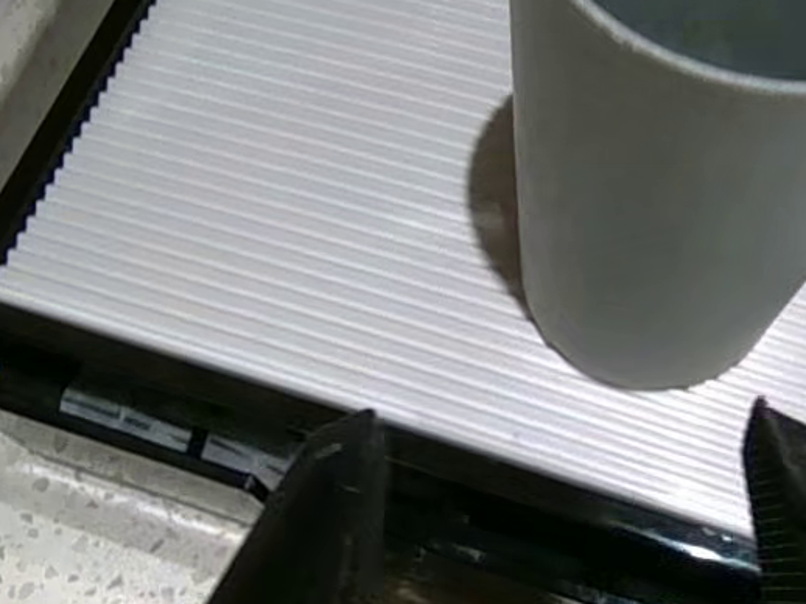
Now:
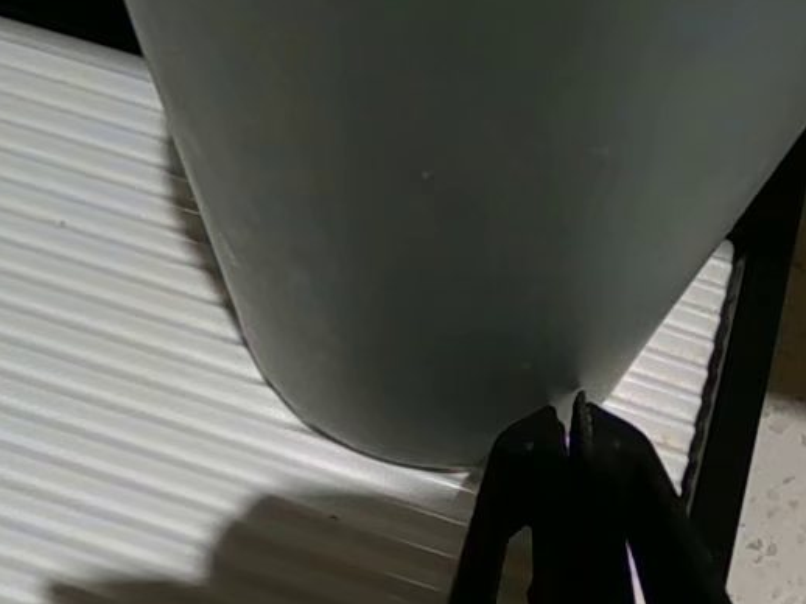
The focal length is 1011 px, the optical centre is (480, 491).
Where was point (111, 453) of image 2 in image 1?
hidden
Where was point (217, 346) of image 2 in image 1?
hidden
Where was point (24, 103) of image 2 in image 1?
out of view
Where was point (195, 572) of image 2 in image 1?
hidden
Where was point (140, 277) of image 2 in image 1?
hidden
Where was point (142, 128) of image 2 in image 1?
out of view
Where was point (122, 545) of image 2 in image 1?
hidden
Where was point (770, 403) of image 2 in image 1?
out of view
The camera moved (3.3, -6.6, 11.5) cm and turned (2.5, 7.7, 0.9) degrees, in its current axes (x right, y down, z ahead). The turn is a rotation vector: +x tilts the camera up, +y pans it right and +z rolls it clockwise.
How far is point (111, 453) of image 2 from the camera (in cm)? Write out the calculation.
In image 1: hidden, so can't triangulate
Depth by eye ≈ 13.9 cm
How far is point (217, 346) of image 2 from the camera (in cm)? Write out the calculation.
In image 1: hidden, so can't triangulate
Depth by eye ≈ 14.6 cm
